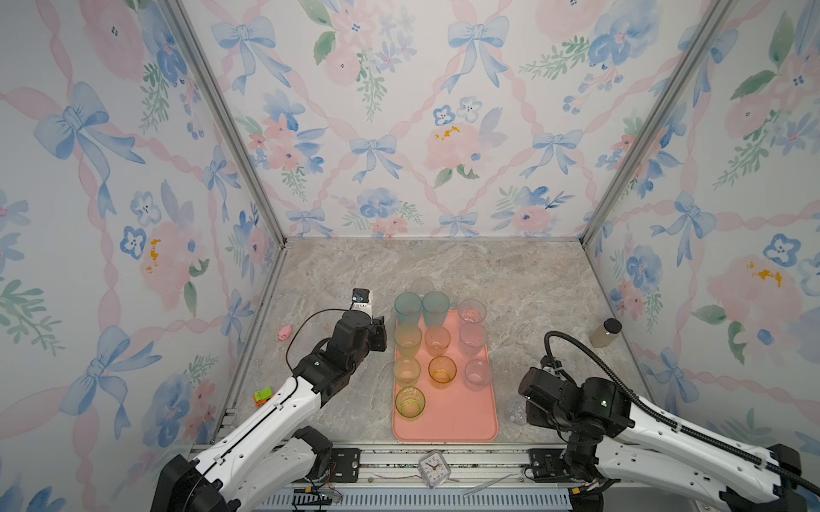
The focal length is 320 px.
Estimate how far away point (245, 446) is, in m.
0.445
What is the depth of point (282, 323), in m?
1.007
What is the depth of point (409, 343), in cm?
95.2
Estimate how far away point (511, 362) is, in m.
0.930
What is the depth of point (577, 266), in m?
1.172
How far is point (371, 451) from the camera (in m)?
0.788
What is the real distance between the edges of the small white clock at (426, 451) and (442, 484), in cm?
7.2
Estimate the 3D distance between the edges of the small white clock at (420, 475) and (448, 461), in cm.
7.2
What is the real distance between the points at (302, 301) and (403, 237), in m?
0.459
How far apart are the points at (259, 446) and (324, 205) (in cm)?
87.4
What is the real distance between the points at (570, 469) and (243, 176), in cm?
118.7
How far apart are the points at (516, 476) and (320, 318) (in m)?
0.690
